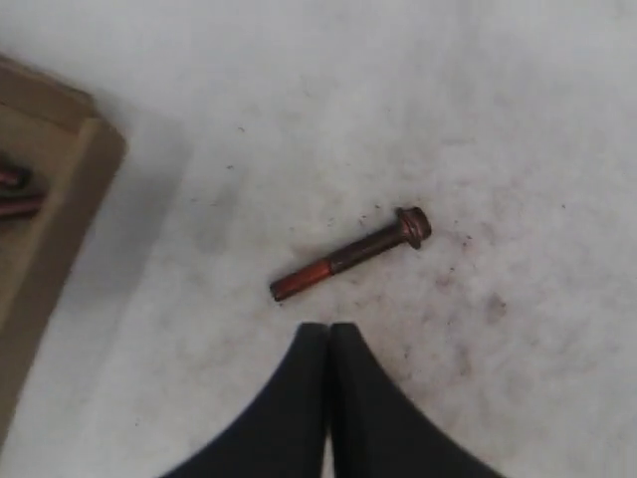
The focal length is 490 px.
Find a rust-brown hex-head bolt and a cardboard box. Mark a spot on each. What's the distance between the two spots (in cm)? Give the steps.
Rust-brown hex-head bolt: at (412, 228), depth ≈ 18.1 cm
Cardboard box: at (54, 133), depth ≈ 19.4 cm
Difference across the image ≈ 14.3 cm
Depth difference = 19.4 - 18.1 = 1.3 cm
Distance = sqrt(difference across the image^2 + depth difference^2) = sqrt(14.3^2 + 1.3^2) = 14.4 cm
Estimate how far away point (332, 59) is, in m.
0.186
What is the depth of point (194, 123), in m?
0.192
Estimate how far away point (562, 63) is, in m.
0.180
